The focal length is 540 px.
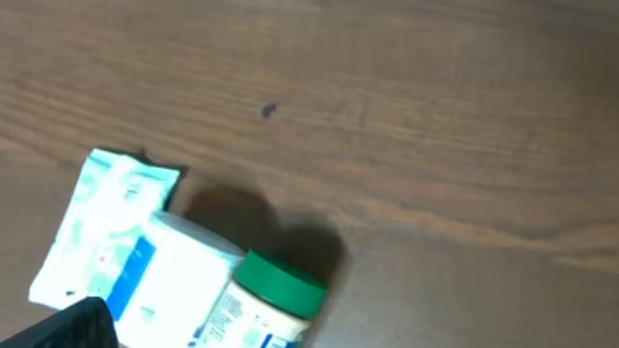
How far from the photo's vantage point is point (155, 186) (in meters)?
0.468

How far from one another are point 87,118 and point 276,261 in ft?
0.751

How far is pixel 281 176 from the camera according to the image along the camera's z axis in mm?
464

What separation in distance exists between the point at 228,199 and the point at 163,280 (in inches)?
4.01

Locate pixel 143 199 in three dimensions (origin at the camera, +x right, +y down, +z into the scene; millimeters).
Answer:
(-133, 20, 462)

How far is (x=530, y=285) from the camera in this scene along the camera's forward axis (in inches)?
15.91

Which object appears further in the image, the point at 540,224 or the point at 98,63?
the point at 98,63

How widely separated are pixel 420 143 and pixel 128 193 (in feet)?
0.800

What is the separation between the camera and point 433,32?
1.506ft

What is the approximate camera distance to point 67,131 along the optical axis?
51.4 centimetres

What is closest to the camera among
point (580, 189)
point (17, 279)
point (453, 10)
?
point (580, 189)

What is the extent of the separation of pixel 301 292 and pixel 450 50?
0.782 ft

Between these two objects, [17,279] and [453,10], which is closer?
[453,10]

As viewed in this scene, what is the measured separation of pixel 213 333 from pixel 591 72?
36.2cm

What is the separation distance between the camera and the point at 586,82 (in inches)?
16.64

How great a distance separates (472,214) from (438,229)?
0.029 meters

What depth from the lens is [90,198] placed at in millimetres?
469

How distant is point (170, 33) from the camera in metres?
0.512

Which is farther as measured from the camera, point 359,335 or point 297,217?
point 297,217

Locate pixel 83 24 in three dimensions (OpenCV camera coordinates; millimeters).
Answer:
(-212, -144, 533)

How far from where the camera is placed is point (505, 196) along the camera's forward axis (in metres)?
0.421

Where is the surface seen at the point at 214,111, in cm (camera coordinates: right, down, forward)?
(-8.2, -5.6, 48.8)

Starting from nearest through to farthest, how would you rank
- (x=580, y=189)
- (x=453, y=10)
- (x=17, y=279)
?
1. (x=580, y=189)
2. (x=453, y=10)
3. (x=17, y=279)
